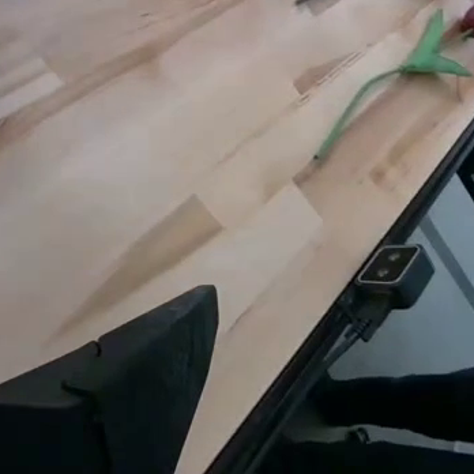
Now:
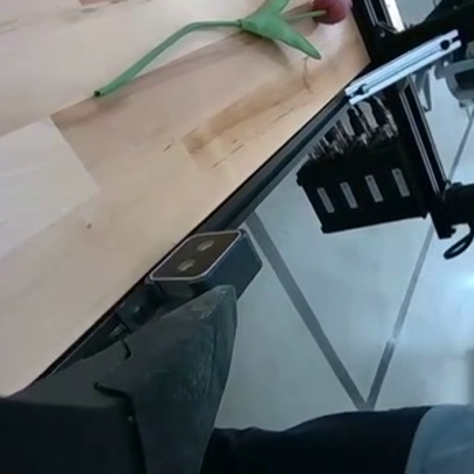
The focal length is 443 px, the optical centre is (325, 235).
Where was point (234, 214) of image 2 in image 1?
[409, 221]
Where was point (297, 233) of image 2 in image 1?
[450, 203]
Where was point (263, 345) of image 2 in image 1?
[421, 311]
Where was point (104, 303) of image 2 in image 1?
[331, 297]
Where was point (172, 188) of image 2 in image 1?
[365, 212]
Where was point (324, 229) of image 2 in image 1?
out of view
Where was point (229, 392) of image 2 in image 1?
[392, 353]
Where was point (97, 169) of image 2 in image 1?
[320, 208]
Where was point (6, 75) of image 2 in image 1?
[269, 158]
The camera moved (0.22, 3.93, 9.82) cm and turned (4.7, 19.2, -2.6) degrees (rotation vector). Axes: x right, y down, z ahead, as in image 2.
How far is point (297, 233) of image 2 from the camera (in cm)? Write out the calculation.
In image 1: (450, 203)
Lens distortion: small
With the camera's turn undone = (450, 203) rotated by (-4.7, -19.2, 2.6) degrees = (299, 242)
Disparity in y = 242 - 233 = 9 px, too small to triangulate
Estimated depth ~ 182.8 cm
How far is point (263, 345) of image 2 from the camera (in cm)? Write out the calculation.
In image 1: (421, 311)
Lens distortion: small
With the camera's turn undone = (421, 311) rotated by (-4.7, -19.2, 2.6) degrees = (267, 349)
Disparity in x = 267 - 263 = 4 px, too small to triangulate
Estimated depth ~ 155.3 cm
